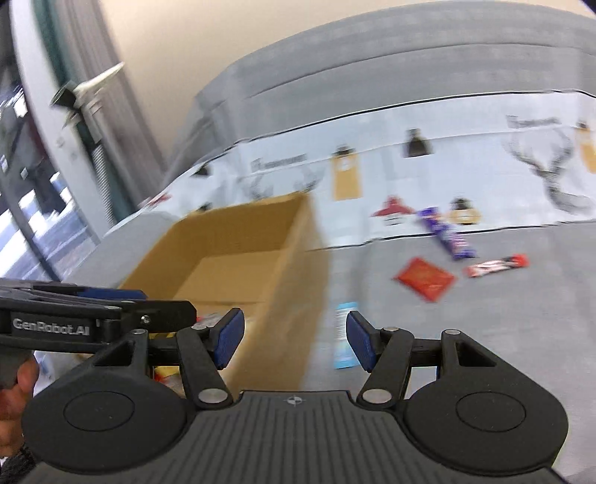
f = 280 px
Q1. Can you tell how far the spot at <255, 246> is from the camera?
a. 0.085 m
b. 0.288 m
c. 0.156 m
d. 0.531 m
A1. d

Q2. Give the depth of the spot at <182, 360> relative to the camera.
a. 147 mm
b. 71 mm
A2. b

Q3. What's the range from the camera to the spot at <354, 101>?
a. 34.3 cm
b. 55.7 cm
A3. b

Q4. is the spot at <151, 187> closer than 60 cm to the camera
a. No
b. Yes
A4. a

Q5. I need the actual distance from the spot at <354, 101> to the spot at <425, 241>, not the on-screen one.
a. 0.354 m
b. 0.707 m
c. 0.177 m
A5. a

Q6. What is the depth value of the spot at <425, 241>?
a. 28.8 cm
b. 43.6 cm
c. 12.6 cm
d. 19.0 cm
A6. b

